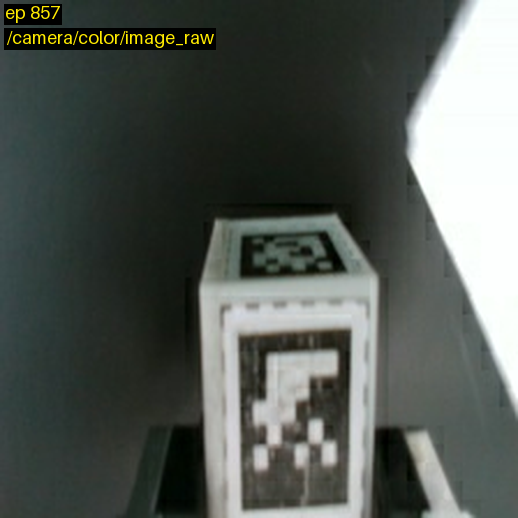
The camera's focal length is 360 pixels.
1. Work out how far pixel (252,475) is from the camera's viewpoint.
~6.1 cm
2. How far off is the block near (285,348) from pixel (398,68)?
~5.9 cm
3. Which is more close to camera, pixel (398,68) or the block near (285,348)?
The block near (285,348)
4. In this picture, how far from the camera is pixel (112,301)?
~9.0 cm
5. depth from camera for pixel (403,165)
~9.8 cm
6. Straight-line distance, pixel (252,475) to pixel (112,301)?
~4.8 cm
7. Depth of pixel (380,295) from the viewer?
~10.2 cm
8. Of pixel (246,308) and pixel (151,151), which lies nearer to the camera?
Pixel (246,308)
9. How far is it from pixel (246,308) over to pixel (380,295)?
~5.7 cm
